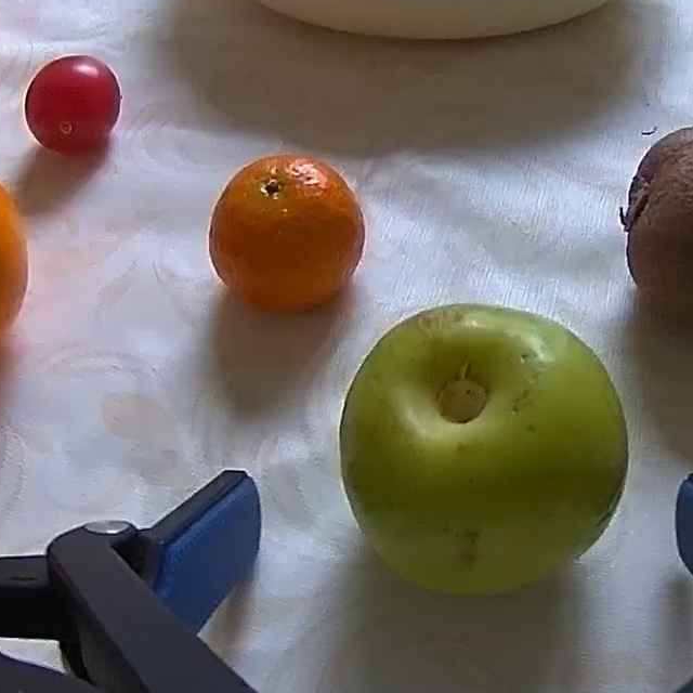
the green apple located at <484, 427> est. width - 1.9 inches
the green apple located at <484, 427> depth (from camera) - 5.0 inches
